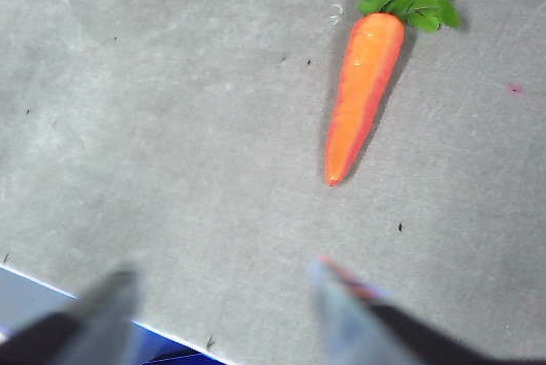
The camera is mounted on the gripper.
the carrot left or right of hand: right
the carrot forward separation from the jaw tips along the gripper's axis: 0.255 m
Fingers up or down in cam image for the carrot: up
